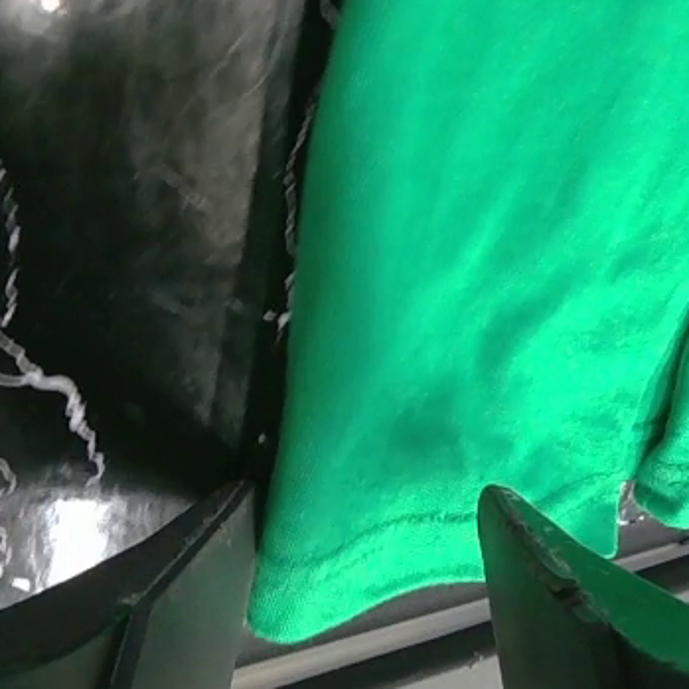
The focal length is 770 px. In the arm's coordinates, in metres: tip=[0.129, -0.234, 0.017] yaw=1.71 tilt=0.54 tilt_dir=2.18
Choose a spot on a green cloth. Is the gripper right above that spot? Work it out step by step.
Green cloth: at (650, 192)
Spot straight below the gripper: (354, 500)
Gap right in the picture ≈ 0.069 m
Gap up in the picture ≈ 0.050 m
Picture right, in the arm's axes = (cos(yaw), sin(yaw)) = (cos(1.71), sin(1.71)) = (-0.139, 0.990)
Picture up, in the arm's axes = (-sin(yaw), cos(yaw)) = (-0.990, -0.139)
Move = gap right × picture right + gap up × picture up = 0.069 × (-0.139, 0.990) + 0.050 × (-0.990, -0.139) = (-0.059, 0.061) m
New position = tip + move = (0.129, -0.234) + (-0.059, 0.061) = (0.070, -0.173) m
Length of the move = √((-0.059)² + 0.061²) = 0.085 m
Lined up (within 0.02 m)? 0.085 ≥ 0.02, so no
